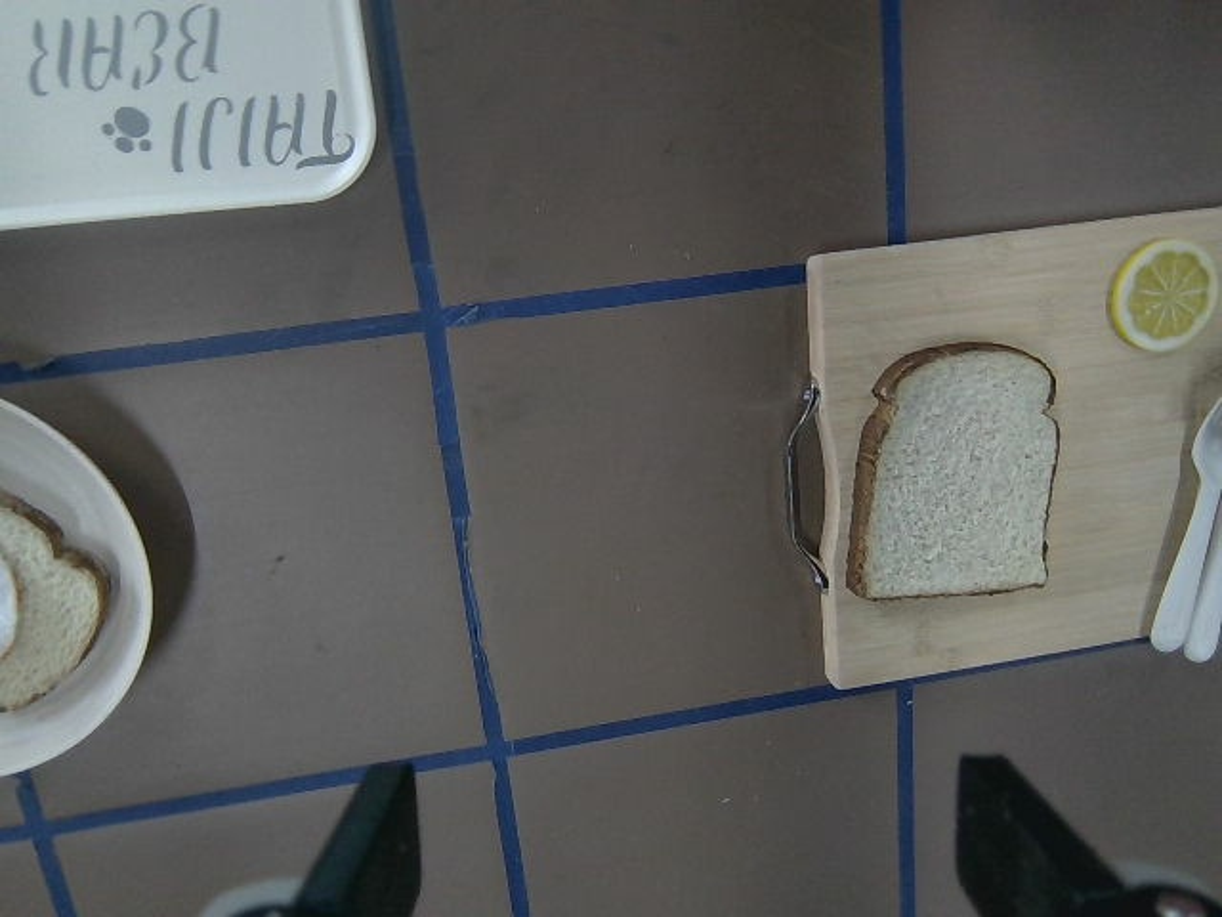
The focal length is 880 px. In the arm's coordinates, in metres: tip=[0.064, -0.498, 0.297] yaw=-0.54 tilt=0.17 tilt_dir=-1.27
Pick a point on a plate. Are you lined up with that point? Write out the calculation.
Plate: pixel (48, 472)
Where the gripper would land: (566, 455)
Offset right in the image ≈ -0.243 m
Offset up in the image ≈ 0.003 m
Image right, in the arm's axes = (cos(yaw), sin(yaw)) = (cos(-0.54), sin(-0.54)) = (0.858, -0.514)
Image up, in the arm's axes = (-sin(yaw), cos(yaw)) = (0.514, 0.858)
Move = offset right · image right + offset up · image up = -0.243 · (0.858, -0.514) + 0.003 · (0.514, 0.858) = (-0.207, 0.127) m
New position = tip + move = (0.064, -0.498) + (-0.207, 0.127) = (-0.143, -0.371) m
Distance to move = √((-0.207)² + 0.127²) = 0.243 m
Lined up (within 0.02 m)? 0.243 ≥ 0.02, so no
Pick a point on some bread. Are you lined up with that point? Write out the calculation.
Bread: pixel (961, 438)
Where the gripper would land: (566, 455)
Offset right in the image ≈ 0.201 m
Offset up in the image ≈ 0.006 m
Image right, in the arm's axes = (cos(yaw), sin(yaw)) = (cos(-0.54), sin(-0.54)) = (0.858, -0.514)
Image up, in the arm's axes = (-sin(yaw), cos(yaw)) = (0.514, 0.858)
Move = offset right · image right + offset up · image up = 0.201 · (0.858, -0.514) + 0.006 · (0.514, 0.858) = (0.176, -0.098) m
New position = tip + move = (0.064, -0.498) + (0.176, -0.098) = (0.240, -0.596) m
Distance to move = √(0.176² + (-0.098)²) = 0.201 m
Lined up (within 0.02 m)? 0.201 ≥ 0.02, so no
